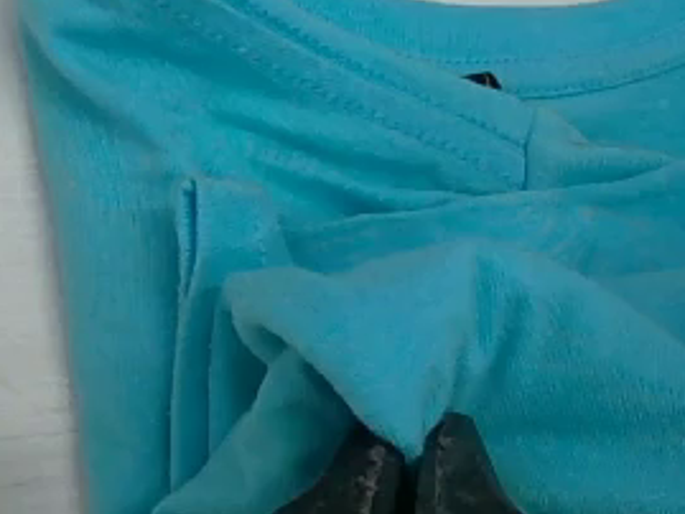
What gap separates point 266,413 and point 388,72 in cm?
8.0

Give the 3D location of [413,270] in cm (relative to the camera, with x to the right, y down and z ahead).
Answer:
(1.1, 0.2, 15.6)

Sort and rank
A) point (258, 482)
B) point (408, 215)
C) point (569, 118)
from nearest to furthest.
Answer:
point (258, 482) → point (408, 215) → point (569, 118)

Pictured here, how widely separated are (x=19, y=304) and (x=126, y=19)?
0.052 metres

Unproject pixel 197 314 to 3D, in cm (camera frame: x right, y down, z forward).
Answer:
(-2.4, 1.0, 16.8)

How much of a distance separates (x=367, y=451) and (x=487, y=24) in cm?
12.6

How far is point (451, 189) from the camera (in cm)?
20.0

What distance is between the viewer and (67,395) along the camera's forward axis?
17.6 centimetres

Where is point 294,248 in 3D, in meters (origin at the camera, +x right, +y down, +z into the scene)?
(-0.008, -0.001, 0.185)

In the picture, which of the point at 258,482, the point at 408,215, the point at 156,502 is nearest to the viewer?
the point at 258,482

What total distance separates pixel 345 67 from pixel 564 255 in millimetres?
56

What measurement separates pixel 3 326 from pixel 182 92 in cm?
5.1

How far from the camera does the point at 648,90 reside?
229 mm

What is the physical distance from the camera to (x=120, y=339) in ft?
0.566

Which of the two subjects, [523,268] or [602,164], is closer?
[523,268]

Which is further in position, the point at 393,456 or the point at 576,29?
the point at 576,29

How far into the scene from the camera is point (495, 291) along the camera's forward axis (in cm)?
15.3

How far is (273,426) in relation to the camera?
5.66 inches

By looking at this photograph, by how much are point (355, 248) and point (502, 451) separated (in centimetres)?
5.3

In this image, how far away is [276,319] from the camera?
0.144m

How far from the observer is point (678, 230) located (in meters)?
0.209

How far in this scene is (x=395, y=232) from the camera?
189mm

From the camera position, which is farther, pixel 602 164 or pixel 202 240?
pixel 602 164
